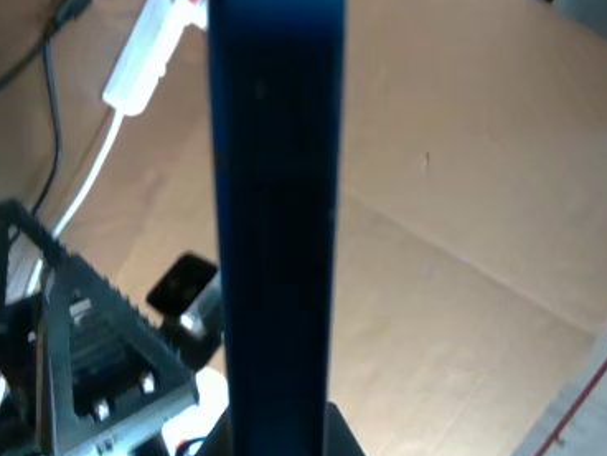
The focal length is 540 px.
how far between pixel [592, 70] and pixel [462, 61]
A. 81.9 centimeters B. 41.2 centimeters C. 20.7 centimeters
C.
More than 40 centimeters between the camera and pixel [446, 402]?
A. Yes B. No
A.
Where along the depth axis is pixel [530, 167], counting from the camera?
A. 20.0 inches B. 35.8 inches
B.
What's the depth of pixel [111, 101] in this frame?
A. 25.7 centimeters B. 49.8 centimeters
B.
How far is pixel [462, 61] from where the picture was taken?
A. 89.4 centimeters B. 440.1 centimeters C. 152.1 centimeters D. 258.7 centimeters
A.
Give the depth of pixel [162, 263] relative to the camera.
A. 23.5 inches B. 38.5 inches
B.
